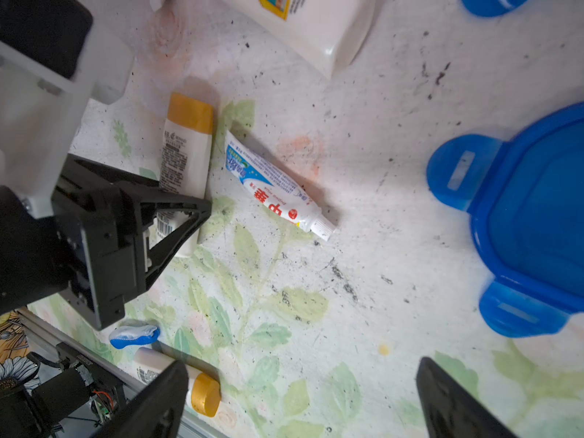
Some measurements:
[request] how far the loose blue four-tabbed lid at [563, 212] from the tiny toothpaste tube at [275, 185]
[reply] approximately 149 millimetres
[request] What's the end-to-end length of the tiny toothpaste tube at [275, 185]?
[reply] approximately 96 millimetres
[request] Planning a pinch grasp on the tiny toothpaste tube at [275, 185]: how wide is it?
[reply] approximately 26 millimetres
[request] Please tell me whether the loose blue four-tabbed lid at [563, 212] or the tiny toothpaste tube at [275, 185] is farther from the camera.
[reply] the tiny toothpaste tube
